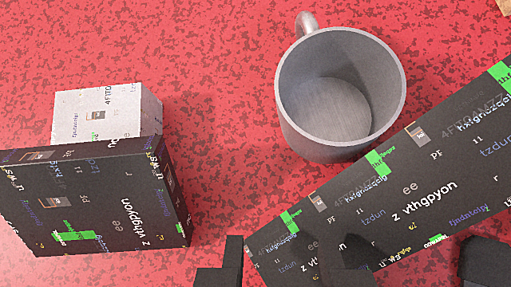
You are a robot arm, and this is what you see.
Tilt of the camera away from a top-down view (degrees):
15
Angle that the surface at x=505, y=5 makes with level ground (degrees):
90
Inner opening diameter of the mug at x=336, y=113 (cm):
6.7
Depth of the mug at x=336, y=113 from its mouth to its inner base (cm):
5.7
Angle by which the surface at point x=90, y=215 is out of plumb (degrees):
41
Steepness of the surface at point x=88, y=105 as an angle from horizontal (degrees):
0
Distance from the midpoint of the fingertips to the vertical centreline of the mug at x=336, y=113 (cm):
9.4
